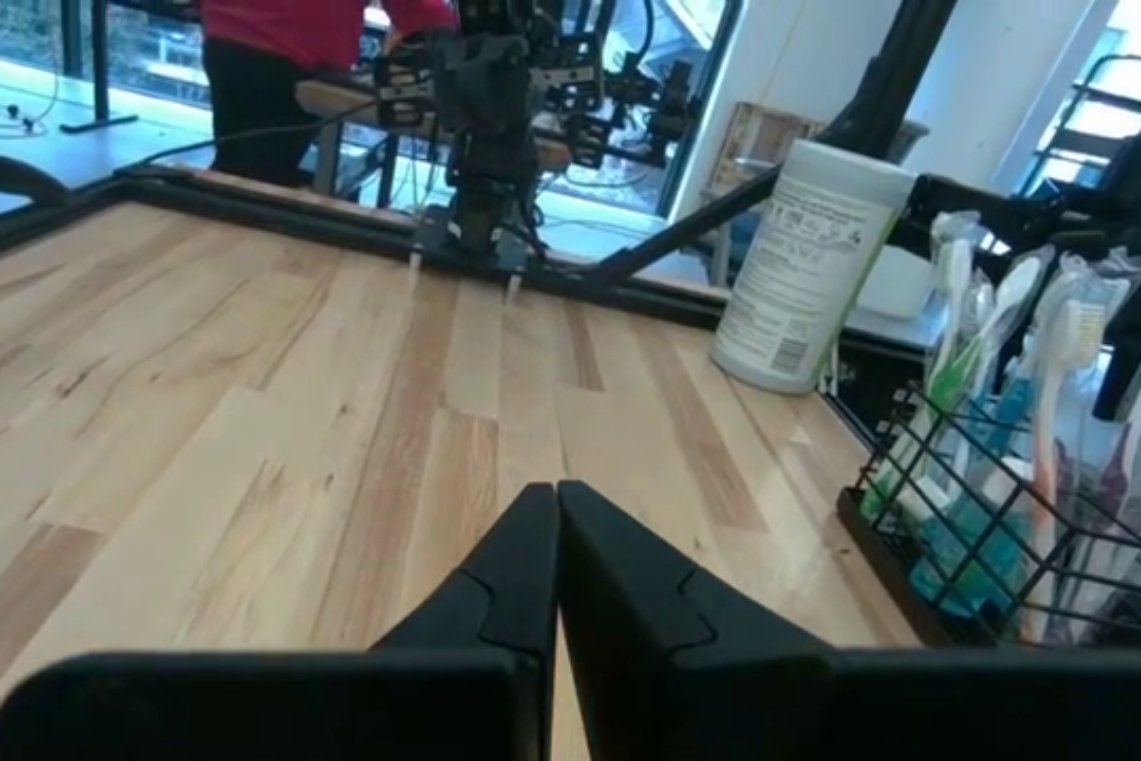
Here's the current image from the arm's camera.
<question>how long is the white round container at (839, 197)
(Unit: inches) A rough figure will do.</question>
<answer>8 inches</answer>
<question>I'm wondering whether the white round container at (839, 197) is less wide than 2 inches. Reply YES or NO.</question>
<answer>NO</answer>
<question>Which lies at the greater depth: the toothbrush at (1078, 324) or the white round container at (839, 197)?</question>
<answer>The white round container</answer>
